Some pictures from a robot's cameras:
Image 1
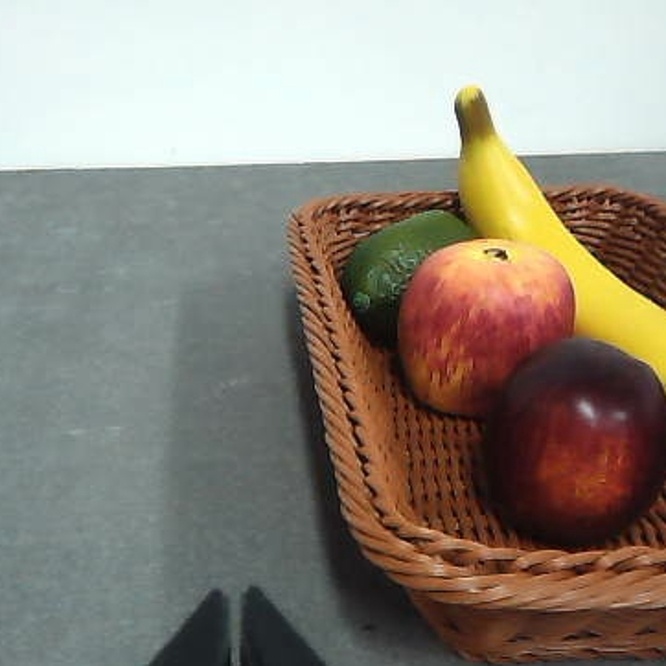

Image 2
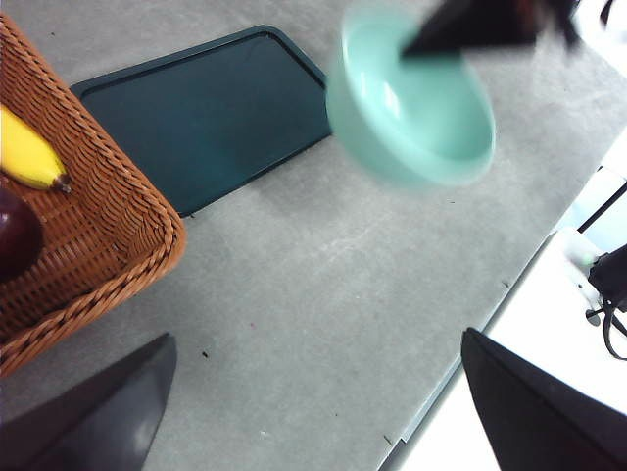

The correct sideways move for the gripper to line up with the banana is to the left.
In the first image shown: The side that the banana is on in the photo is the right.
